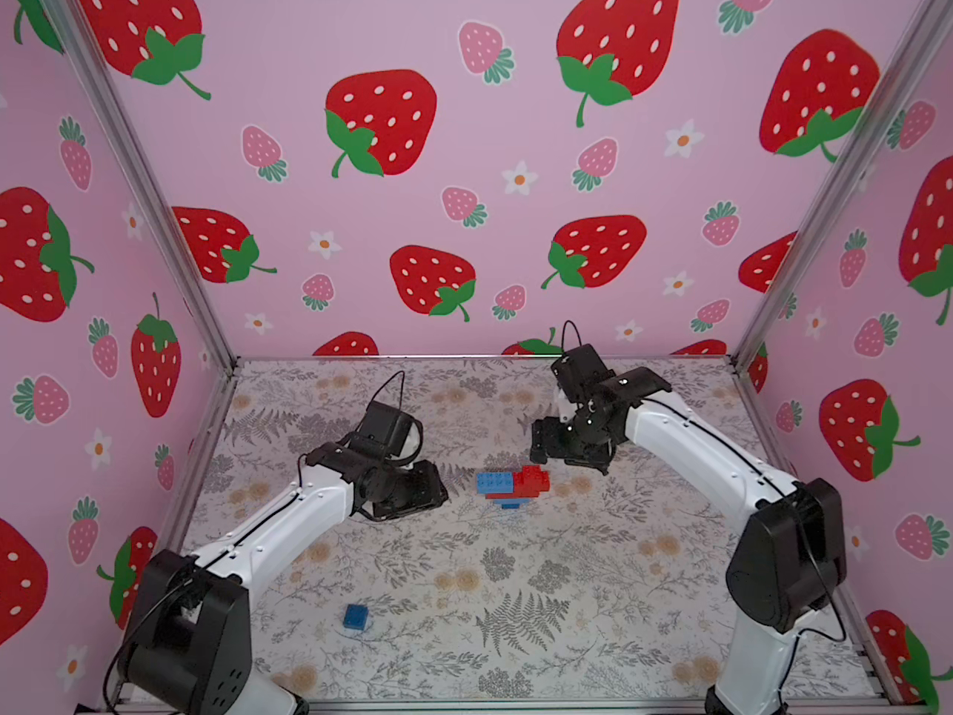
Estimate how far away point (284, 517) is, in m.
0.53
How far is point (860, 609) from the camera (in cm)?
92.3
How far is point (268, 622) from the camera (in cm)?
86.8
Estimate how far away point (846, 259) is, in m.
0.95
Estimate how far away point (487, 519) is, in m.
0.98
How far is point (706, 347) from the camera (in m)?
1.26
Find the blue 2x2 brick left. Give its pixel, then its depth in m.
(356, 616), 0.858 m
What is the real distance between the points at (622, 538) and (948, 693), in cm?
47.8
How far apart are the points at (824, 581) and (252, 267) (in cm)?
105.2
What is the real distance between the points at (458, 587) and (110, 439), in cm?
61.0
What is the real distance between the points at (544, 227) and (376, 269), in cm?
34.3
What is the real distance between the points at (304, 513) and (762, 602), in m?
0.45
